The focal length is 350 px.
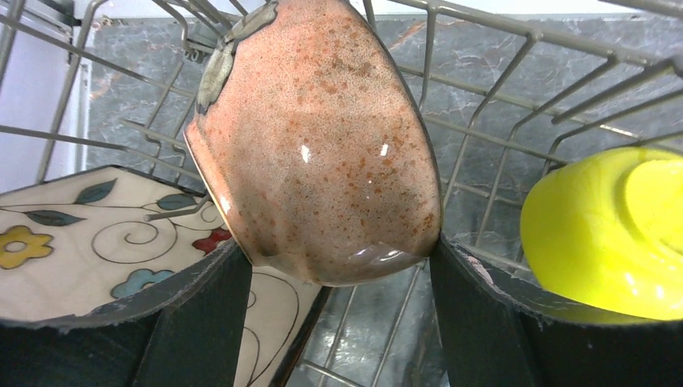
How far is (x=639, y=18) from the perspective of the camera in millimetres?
267

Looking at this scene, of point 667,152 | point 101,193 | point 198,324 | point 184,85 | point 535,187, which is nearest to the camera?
point 198,324

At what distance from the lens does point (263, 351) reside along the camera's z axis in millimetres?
176

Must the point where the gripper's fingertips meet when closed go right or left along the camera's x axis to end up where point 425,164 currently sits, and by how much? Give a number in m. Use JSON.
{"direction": "right", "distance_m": 0.026}

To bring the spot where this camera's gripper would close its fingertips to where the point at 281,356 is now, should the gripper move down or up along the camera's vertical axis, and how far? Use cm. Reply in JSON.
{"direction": "down", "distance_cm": 6.4}

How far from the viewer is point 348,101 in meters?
0.100

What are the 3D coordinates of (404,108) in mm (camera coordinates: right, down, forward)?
(17, -25, 103)

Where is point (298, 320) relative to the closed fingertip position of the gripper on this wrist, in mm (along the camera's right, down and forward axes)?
(-25, 52, 47)

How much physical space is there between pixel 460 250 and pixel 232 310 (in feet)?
0.251

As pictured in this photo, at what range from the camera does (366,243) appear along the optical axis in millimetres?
112

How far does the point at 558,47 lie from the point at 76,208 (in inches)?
14.95

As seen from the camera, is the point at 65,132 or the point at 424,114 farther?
the point at 65,132

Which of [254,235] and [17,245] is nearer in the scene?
[254,235]

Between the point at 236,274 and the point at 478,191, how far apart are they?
0.224 meters

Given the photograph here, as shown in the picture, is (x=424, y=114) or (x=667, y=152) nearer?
(x=667, y=152)

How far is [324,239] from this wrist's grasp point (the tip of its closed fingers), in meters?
0.039

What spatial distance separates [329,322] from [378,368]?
57mm

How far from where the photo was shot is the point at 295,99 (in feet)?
0.328

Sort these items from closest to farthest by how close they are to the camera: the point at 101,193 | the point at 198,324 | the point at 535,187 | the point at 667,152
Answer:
1. the point at 198,324
2. the point at 667,152
3. the point at 535,187
4. the point at 101,193

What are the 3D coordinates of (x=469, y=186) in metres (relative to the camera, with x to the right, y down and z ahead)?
(0.100, -0.007, 0.286)

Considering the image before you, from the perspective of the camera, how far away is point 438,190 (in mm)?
114

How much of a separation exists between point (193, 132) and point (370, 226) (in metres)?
0.065

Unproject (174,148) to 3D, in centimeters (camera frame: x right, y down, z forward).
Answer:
(-16.1, -4.3, 32.4)

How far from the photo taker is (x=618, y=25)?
0.269 meters

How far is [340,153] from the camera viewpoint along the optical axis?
0.334 ft

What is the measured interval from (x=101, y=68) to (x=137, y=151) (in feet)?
0.322

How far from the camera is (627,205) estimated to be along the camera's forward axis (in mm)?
166
